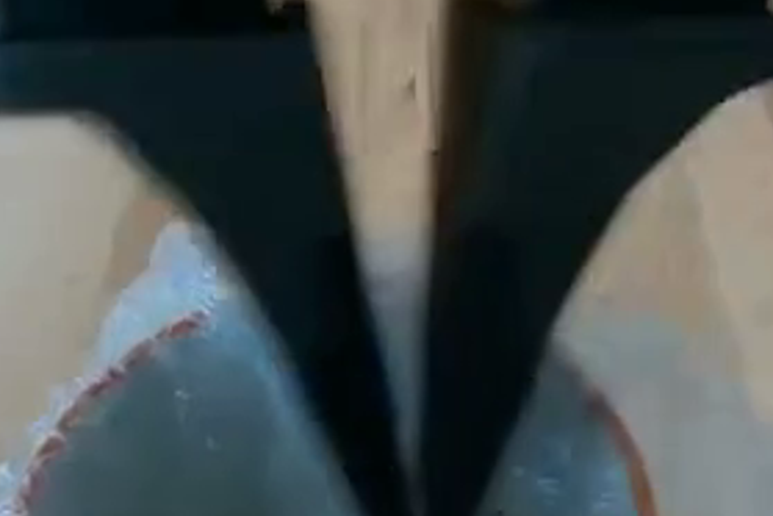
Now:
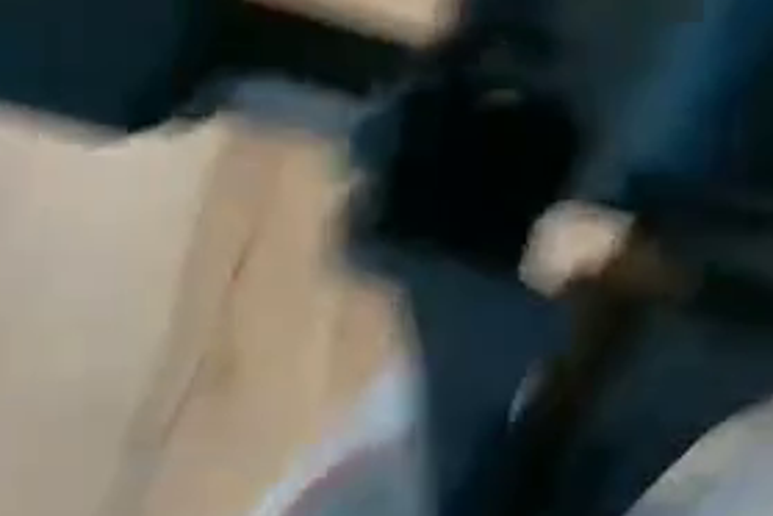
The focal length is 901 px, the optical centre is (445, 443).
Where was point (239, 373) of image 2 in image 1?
hidden
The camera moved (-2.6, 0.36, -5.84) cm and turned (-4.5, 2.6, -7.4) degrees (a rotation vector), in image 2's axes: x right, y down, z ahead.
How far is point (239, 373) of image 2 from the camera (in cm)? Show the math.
Match in image 1: hidden, so can't triangulate
Depth by eye ≈ 29.2 cm
